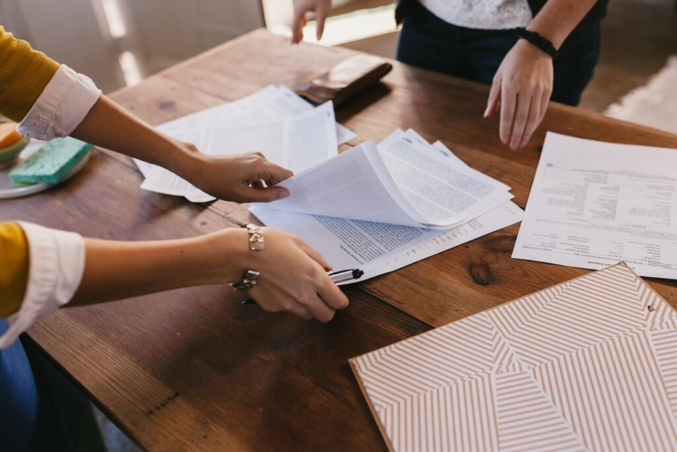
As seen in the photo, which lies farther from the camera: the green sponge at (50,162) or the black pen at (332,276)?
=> green sponge
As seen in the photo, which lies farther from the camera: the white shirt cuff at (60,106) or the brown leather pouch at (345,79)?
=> brown leather pouch
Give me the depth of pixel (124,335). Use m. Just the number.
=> 0.791
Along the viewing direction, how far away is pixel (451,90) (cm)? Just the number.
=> 113.1
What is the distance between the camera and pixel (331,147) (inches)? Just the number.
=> 39.6
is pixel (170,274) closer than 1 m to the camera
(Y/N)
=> Y
